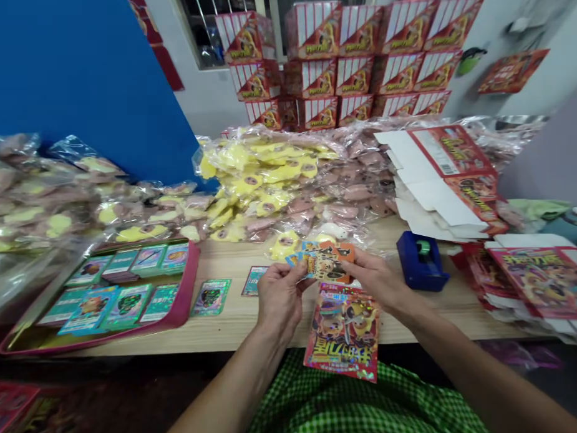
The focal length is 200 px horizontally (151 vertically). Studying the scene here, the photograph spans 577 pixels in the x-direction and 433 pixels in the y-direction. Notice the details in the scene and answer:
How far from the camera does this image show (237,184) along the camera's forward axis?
59.6 cm

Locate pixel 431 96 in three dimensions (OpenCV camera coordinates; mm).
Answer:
(640, -710, 858)

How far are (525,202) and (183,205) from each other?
0.935 m

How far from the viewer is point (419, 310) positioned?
0.709 feet

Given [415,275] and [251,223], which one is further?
[251,223]

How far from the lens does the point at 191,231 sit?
583 mm

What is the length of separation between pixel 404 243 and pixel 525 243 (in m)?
0.212

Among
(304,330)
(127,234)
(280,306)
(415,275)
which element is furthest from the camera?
(127,234)

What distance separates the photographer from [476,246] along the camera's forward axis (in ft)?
1.313

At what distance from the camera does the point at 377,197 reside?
1.928 feet

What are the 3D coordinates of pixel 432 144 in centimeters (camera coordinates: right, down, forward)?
(36.2, -24.1, 47.8)

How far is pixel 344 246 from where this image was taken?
0.306 m

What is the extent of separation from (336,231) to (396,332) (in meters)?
0.292

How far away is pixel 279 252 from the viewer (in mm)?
481

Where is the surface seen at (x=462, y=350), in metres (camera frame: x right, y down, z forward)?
(0.188, 0.192, 0.194)

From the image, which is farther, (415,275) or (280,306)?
(415,275)

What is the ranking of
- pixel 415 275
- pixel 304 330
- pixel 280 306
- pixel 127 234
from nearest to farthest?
pixel 280 306 → pixel 304 330 → pixel 415 275 → pixel 127 234

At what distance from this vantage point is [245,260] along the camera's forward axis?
493 millimetres

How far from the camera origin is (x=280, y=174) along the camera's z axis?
22.96 inches

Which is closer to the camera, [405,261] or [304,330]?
[304,330]

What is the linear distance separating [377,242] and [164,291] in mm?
492

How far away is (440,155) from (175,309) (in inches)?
28.17

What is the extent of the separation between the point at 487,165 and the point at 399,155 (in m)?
0.230
